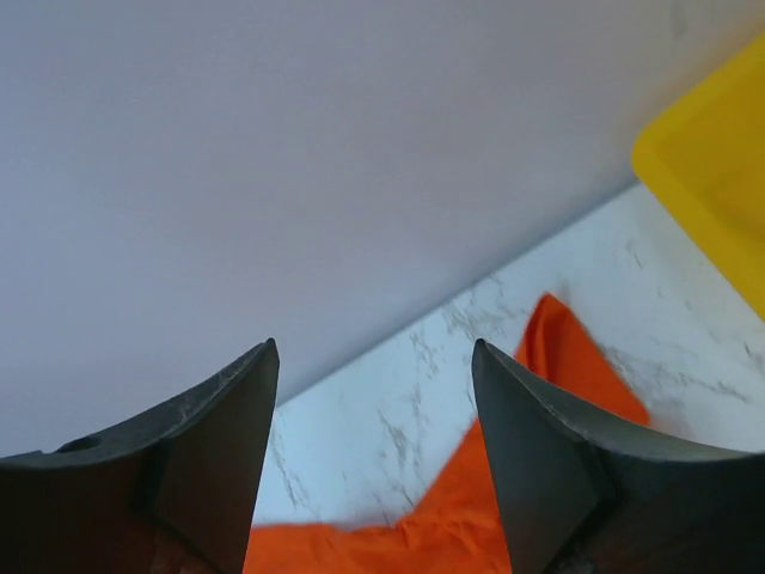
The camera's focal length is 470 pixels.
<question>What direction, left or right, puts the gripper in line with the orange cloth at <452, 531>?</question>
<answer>Right, I think.</answer>
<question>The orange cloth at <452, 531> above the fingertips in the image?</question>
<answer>No.</answer>
